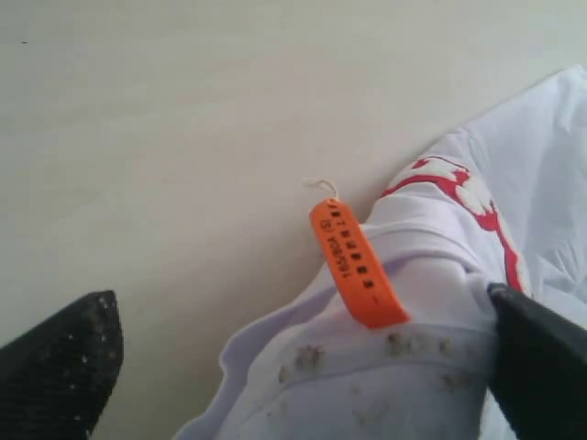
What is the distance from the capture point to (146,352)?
223 millimetres

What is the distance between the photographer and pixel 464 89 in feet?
1.505

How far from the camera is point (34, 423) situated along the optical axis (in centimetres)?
8.3

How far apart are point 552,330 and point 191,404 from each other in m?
0.181

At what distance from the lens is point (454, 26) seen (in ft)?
1.666

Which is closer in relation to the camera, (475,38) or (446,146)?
(446,146)

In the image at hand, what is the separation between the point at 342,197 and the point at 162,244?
5.21 inches

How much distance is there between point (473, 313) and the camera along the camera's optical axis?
0.350 ft

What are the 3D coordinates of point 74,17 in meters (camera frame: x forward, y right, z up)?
(0.290, -0.138, 0.116)

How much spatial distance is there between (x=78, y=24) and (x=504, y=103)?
1.279 ft

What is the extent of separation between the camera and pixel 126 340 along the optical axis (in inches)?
8.70

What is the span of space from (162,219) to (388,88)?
0.244 m

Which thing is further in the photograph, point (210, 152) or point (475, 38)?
point (475, 38)

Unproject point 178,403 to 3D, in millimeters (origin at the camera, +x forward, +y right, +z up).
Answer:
(219, -55, -98)

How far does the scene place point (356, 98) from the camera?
1.242ft

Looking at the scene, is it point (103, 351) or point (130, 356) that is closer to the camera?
point (103, 351)

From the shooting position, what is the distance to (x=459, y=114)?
0.435 metres

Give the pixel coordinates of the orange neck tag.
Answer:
(357, 264)
